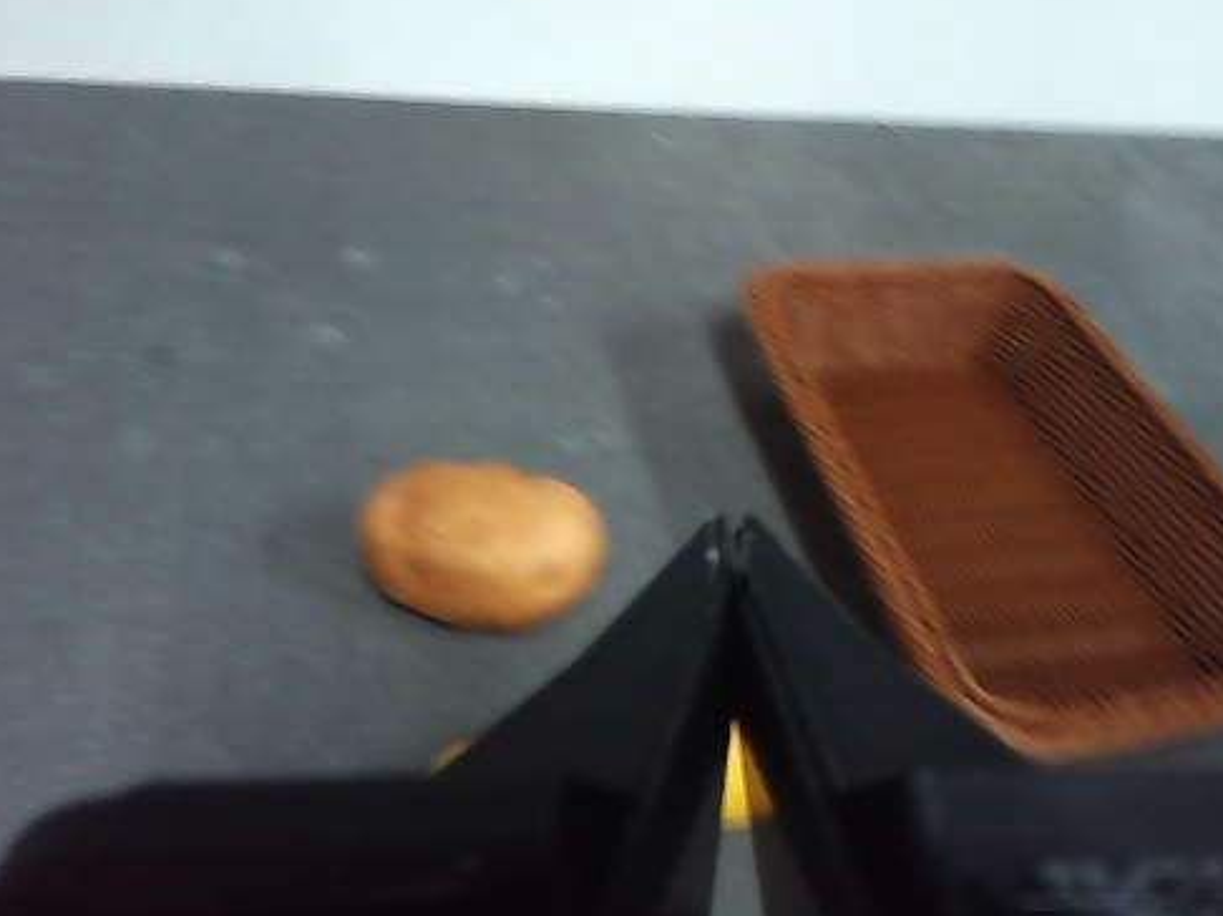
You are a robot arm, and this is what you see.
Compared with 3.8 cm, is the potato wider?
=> Yes
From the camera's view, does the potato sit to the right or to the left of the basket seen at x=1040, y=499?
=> Left
